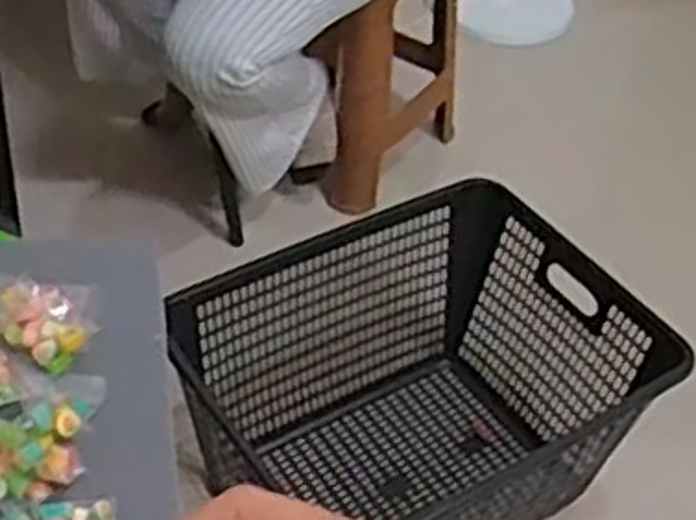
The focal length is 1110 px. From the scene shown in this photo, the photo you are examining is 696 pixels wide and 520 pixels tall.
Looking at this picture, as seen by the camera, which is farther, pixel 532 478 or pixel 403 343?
pixel 403 343

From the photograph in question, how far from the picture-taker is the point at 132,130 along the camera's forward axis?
7.344 feet

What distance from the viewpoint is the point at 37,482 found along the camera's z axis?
0.485 meters

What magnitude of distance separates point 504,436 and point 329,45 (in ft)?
2.468

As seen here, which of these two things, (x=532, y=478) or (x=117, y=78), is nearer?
(x=532, y=478)

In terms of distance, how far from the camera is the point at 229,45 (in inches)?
62.41

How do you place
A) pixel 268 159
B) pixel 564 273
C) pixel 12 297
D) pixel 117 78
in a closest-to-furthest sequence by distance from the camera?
pixel 12 297 → pixel 564 273 → pixel 268 159 → pixel 117 78

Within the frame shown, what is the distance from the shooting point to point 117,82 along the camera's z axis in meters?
2.190

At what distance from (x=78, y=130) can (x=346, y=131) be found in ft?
1.866

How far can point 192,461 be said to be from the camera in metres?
1.584

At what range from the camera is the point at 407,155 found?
2.404m

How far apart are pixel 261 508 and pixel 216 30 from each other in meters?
1.330

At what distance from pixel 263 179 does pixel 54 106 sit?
1.819ft

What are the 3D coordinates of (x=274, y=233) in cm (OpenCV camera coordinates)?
(-14.1, -5.1, 211.6)

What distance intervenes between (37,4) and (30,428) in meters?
1.783

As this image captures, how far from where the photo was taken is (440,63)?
7.275 ft

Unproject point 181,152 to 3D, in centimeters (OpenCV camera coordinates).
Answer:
(-33.8, -22.0, 225.3)

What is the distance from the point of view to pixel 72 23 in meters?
2.136

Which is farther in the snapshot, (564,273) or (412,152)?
(412,152)

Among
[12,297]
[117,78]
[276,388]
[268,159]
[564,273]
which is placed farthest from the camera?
[117,78]

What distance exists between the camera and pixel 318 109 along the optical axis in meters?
2.001

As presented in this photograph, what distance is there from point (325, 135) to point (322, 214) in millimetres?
194

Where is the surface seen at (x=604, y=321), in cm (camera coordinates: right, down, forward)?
(35.4, 8.5, 154.0)
